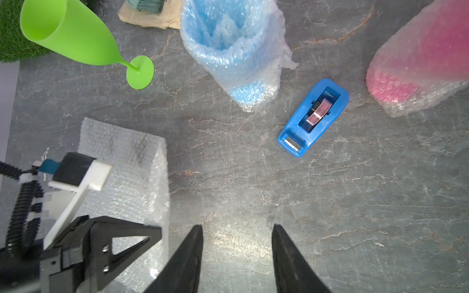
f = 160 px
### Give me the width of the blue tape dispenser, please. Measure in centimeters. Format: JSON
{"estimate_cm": 5.1}

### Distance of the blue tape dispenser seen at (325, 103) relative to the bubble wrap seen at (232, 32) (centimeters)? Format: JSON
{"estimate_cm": 15.7}

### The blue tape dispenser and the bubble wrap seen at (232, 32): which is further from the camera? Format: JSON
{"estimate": "blue tape dispenser"}

